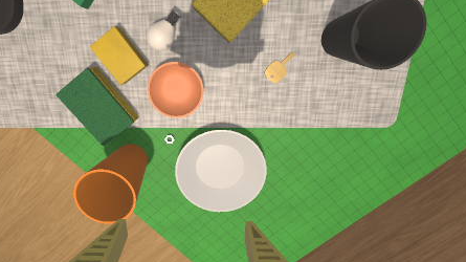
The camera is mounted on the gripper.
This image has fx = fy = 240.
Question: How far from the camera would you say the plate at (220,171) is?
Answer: Maybe 400 millimeters.

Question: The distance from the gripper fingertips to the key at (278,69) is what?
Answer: Around 296 millimeters, I'd say.

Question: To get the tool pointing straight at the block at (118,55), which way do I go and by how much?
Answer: It needs 113 millimeters to the left and 54 millimeters up.

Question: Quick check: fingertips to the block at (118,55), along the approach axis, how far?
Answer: Something like 251 millimeters.

